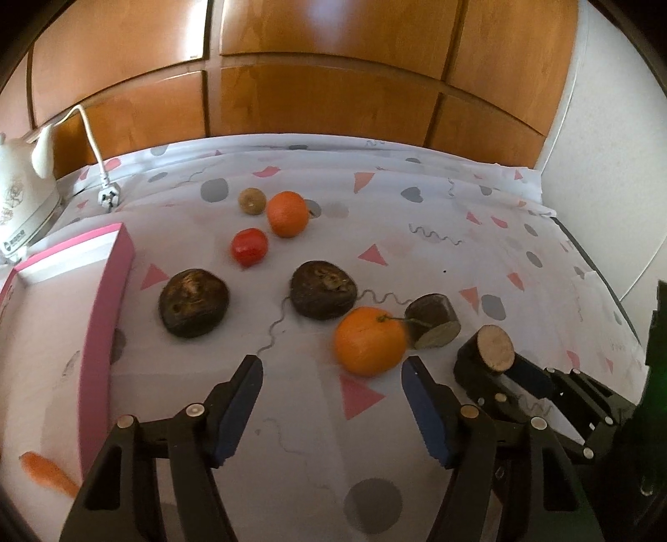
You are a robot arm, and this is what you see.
Query: How much further away from here is the spot at pixel (189, 194) than the spot at pixel (496, 335) in centimeters? Number only.
Result: 8.2
Query: Which has more distance from the camera: the spot at pixel (446, 473) or the spot at pixel (362, 184)?
Result: spot at pixel (362, 184)
Query: Would the spot at pixel (360, 485) be farther from the viewpoint than the spot at pixel (260, 352)? Reply YES or NO.
Result: NO
Query: Camera-to-spot at pixel (537, 240) range in centimeters? Number only.
Result: 30.6
Query: How distant is the spot at pixel (189, 194) from the spot at pixel (496, 335) in centimeters? Number only.
Result: 30.0
Query: distance between the spot at pixel (446, 473) and the spot at pixel (537, 240) in centimeters? Number only.
Result: 38.1
